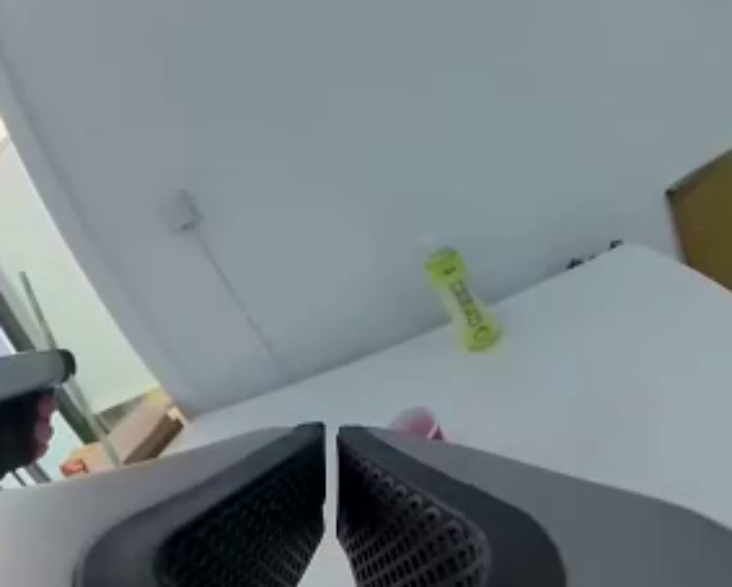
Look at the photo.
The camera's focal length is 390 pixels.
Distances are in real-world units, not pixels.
Euclidean the spot at (x=378, y=565)–the spot at (x=565, y=368) ... 50.3 centimetres
the spot at (x=153, y=365) vs the spot at (x=296, y=215) closest ... the spot at (x=296, y=215)
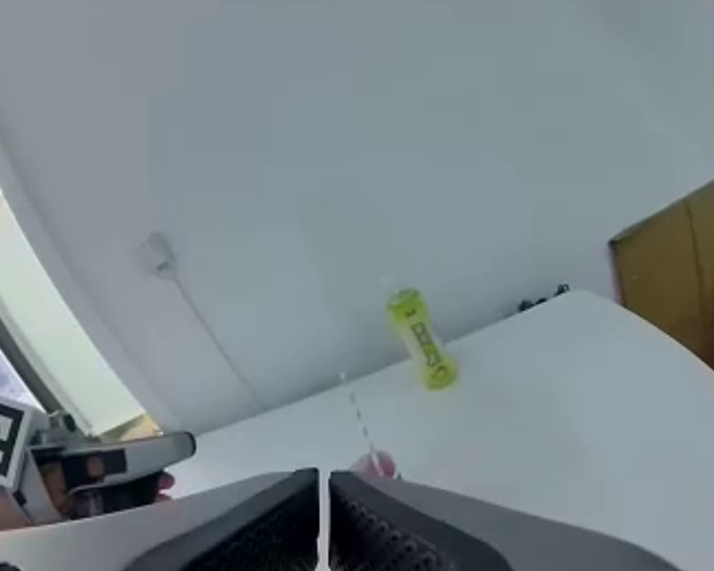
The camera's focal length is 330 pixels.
Euclidean the spot at (x=534, y=428)–the spot at (x=377, y=316) ... 46.9 centimetres
the spot at (x=377, y=316) vs the spot at (x=534, y=428) closest ... the spot at (x=534, y=428)
